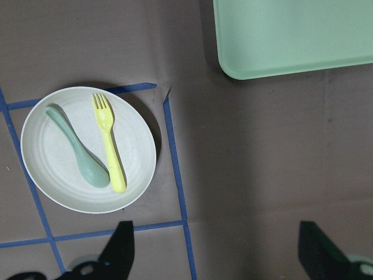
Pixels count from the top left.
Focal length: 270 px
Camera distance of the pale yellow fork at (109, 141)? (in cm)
Close to 41.7 cm.
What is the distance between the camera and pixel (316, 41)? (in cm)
Roughly 38.6 cm from the viewpoint.
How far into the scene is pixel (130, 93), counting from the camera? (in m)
0.409 m or so.
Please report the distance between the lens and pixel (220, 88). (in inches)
16.0 in or so.
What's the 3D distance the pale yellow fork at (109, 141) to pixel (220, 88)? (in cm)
I'd say 19.0 cm.
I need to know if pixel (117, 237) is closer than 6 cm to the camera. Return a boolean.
False
